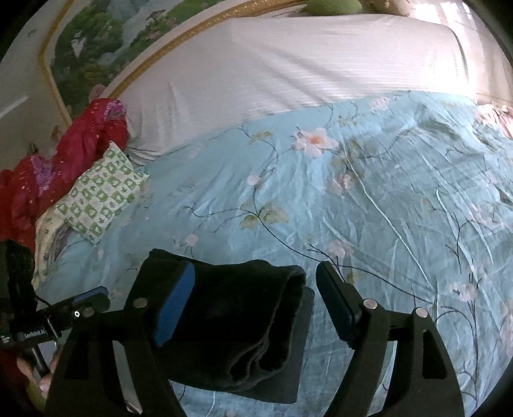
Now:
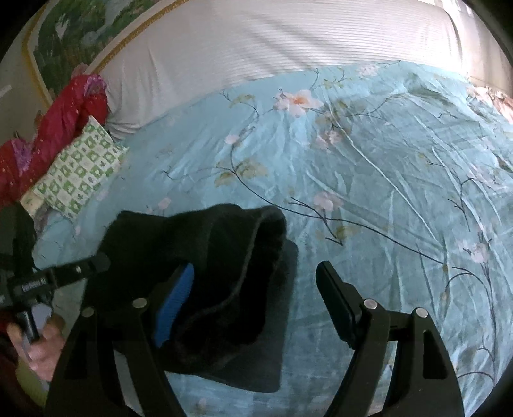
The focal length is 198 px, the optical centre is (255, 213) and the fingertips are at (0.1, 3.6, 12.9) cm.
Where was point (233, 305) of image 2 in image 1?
[265, 342]
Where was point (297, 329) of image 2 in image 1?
[311, 356]
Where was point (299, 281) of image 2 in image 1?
[314, 317]
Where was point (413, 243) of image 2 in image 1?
[409, 288]
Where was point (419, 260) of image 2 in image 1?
[413, 302]
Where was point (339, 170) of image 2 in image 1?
[352, 218]
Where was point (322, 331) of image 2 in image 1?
[331, 357]
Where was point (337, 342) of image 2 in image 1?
[342, 366]
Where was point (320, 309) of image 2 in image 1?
[330, 340]
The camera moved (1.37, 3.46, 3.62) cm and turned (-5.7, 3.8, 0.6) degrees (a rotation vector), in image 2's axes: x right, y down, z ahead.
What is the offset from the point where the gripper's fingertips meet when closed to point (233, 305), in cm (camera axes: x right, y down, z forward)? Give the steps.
Match in image 1: (265, 342)
Lens distortion: too large to triangulate
Depth: about 11.8 cm
Right of the camera: about -1.4 cm
Down from the camera: about 6.0 cm
Offset = (right, down, depth) - fingertips = (-1.4, 6.0, 11.8) - (0.1, 3.6, 12.9) = (-1.5, 2.4, -1.1) cm
Between the fingers? no
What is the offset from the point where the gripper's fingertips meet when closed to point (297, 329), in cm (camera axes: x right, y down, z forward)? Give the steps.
Match in image 1: (311, 356)
Lens distortion: too large to triangulate
Depth: about 13.8 cm
Right of the camera: about 3.4 cm
Down from the camera: about 9.5 cm
Offset = (right, down, depth) - fingertips = (3.4, 9.5, 13.8) - (0.1, 3.6, 12.9) = (3.3, 5.9, 0.9) cm
Between the fingers? no
